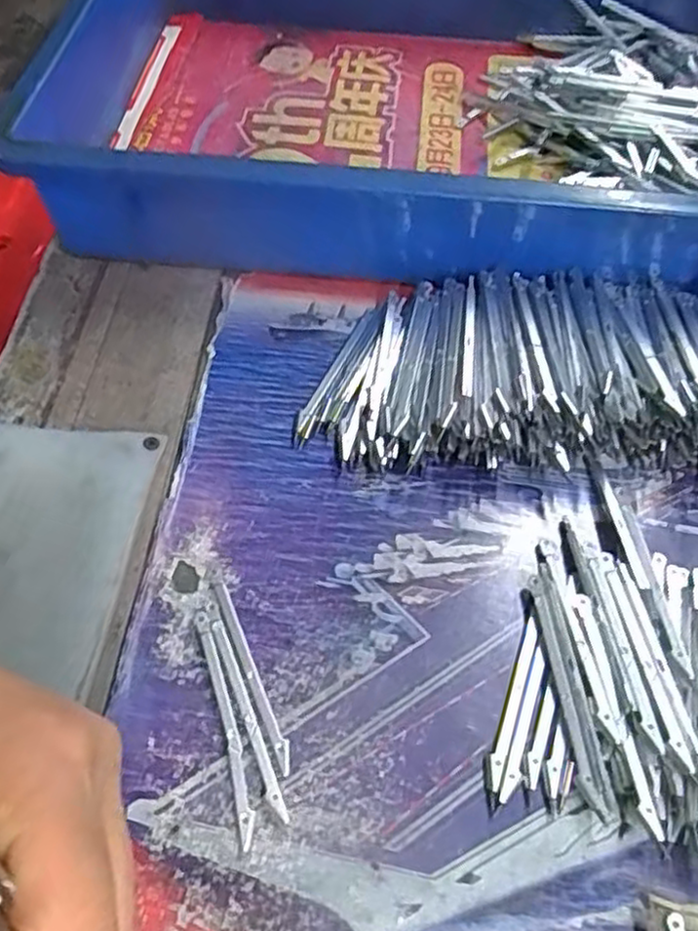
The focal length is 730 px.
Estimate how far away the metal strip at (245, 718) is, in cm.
28.8
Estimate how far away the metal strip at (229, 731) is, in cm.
28.4
